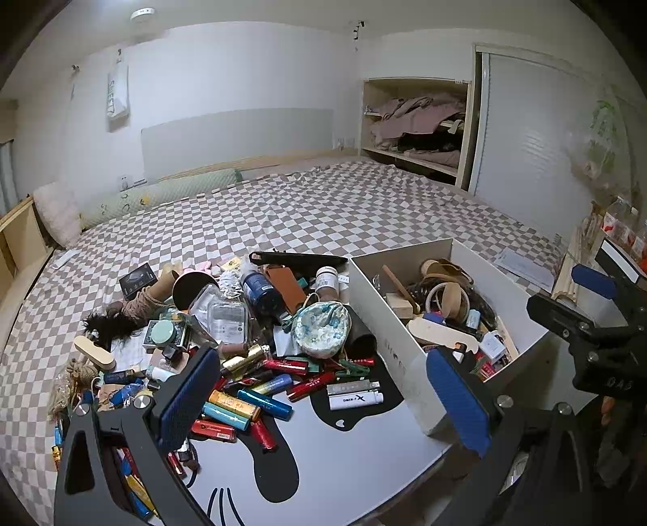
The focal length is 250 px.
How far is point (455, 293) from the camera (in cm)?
38.5
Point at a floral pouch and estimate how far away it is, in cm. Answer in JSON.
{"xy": [321, 329], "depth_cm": 39.4}
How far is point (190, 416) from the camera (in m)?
0.08
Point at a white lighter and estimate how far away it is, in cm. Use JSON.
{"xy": [355, 400], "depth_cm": 32.3}
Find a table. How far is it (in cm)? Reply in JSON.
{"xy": [343, 465], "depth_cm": 25.0}
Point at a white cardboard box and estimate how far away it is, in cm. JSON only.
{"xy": [388, 357], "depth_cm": 35.9}
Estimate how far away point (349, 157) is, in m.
1.54
